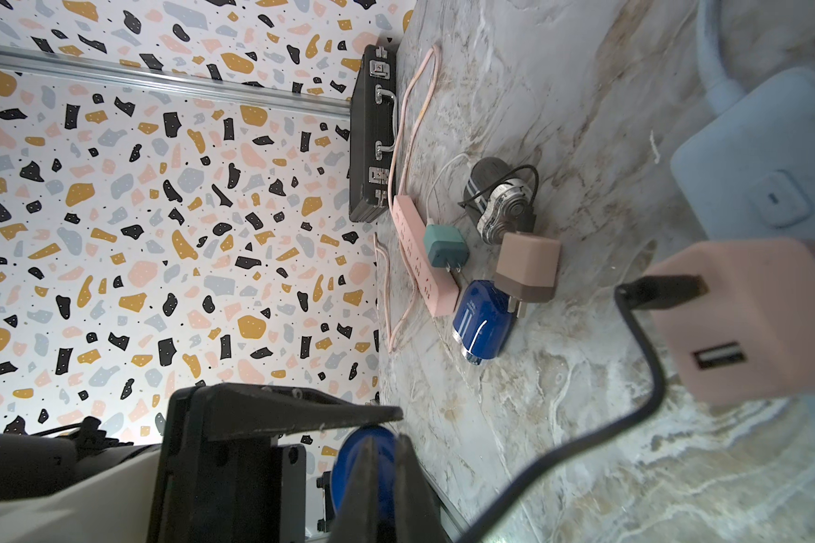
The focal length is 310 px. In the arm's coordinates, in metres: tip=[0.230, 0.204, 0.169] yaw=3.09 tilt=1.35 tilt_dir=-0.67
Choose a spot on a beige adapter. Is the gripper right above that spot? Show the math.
Beige adapter: at (529, 269)
Spot straight below the gripper: (736, 416)
Error right in the picture ≈ -0.090 m
Error up in the picture ≈ 0.072 m
Picture right, in the arm's axes = (cos(yaw), sin(yaw)) = (cos(3.09), sin(3.09)) = (-0.999, 0.052)
Picture up, in the arm's axes = (-sin(yaw), cos(yaw)) = (-0.052, -0.999)
Move = error right × picture right + error up × picture up = -0.090 × (-0.999, 0.052) + 0.072 × (-0.052, -0.999) = (0.086, -0.077) m
Goal = tip + move = (0.230, 0.204) + (0.086, -0.077) = (0.316, 0.127) m
Length of the move = √(0.086² + (-0.077)²) = 0.115 m
Lined up (within 0.02 m)? 0.115 ≥ 0.02, so no
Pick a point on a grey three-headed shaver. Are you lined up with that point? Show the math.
Grey three-headed shaver: at (497, 201)
Spot straight below the gripper: (736, 416)
Error right in the picture ≈ -0.112 m
Error up in the picture ≈ 0.126 m
Picture right, in the arm's axes = (cos(yaw), sin(yaw)) = (cos(3.09), sin(3.09)) = (-0.999, 0.052)
Picture up, in the arm's axes = (-sin(yaw), cos(yaw)) = (-0.052, -0.999)
Move = error right × picture right + error up × picture up = -0.112 × (-0.999, 0.052) + 0.126 × (-0.052, -0.999) = (0.105, -0.132) m
Goal = tip + move = (0.230, 0.204) + (0.105, -0.132) = (0.335, 0.072) m
Length of the move = √(0.105² + (-0.132)²) = 0.169 m
Lined up (within 0.02 m)? 0.169 ≥ 0.02, so no
